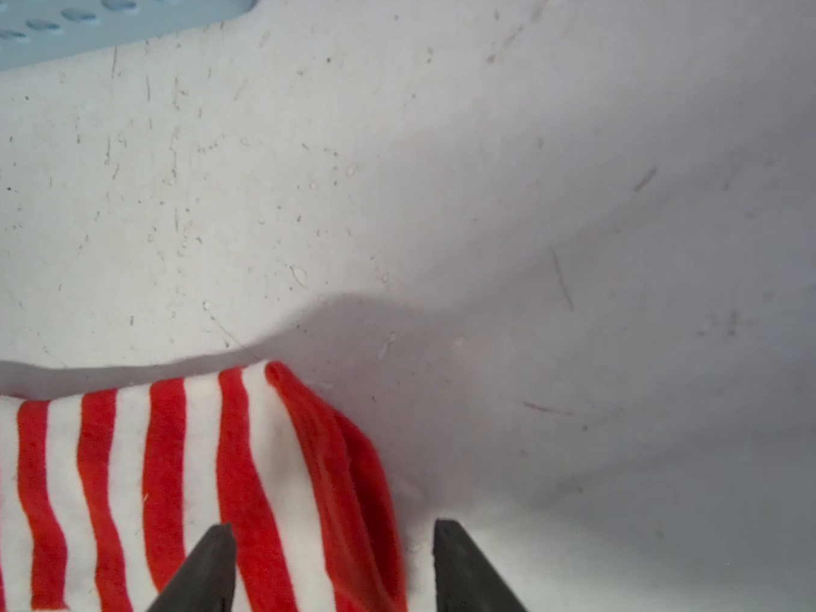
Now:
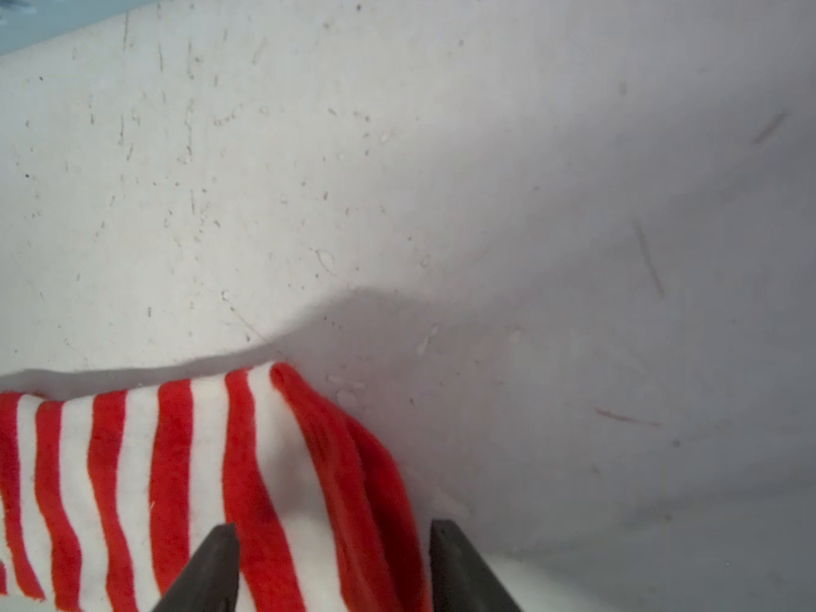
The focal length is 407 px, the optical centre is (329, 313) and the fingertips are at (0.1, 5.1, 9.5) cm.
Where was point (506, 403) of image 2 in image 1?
[452, 399]
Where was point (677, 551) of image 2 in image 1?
[588, 518]
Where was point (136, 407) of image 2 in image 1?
[127, 405]
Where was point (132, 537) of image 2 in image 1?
[124, 529]
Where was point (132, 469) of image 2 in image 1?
[124, 464]
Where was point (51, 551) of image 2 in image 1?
[32, 550]
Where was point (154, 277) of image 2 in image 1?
[137, 287]
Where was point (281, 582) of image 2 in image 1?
[270, 563]
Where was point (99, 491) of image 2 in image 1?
[89, 486]
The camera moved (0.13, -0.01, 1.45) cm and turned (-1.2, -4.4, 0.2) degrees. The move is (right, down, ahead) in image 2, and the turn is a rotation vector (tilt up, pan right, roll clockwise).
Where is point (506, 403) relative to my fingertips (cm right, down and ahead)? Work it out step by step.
Same point in image 1: (452, 399)
Lens distortion: small
With the camera's turn undone = (452, 399) rotated by (1.2, 4.4, -0.2) degrees = (487, 392)
Parallax in x = 487 - 506 = -19 px
Pixels from centre = 487 - 329 = 158 px
Depth = (focal length * move right - pixels from centre * move ahead) / parallax = (407 * 0.13 - 158 * 1.45) / (-19) = (52.91 - 229.1) / (-19) = -176.19 / (-19) = 9.3 cm
Right of the camera ≈ 4.0 cm
Down from the camera ≈ 1.9 cm
From the fingertips = (right, down, depth) - fingertips = (4.0, 1.9, 9.3) - (0.1, 5.1, 9.5) = (3.9, -3.2, -0.2) cm
Would closing now pinch that exact spot? no
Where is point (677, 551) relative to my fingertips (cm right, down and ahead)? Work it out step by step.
Same point in image 1: (588, 518)
Lens distortion: small
With the camera's turn undone = (588, 518) rotated by (1.2, 4.4, -0.2) degrees = (632, 517)
Parallax in x = 632 - 677 = -45 px
Pixels from centre = 632 - 329 = 303 px
Depth = (focal length * move right - pixels from centre * move ahead) / parallax = (407 * 0.13 - 303 * 1.45) / (-45) = (52.91 - 439.35) / (-45) = -386.44 / (-45) = 8.6 cm
Right of the camera ≈ 7.4 cm
Down from the camera ≈ 4.7 cm
From the fingertips = (right, down, depth) - fingertips = (7.4, 4.7, 8.6) - (0.1, 5.1, 9.5) = (7.3, -0.4, -0.9) cm
Would closing now pinch that exact spot? no
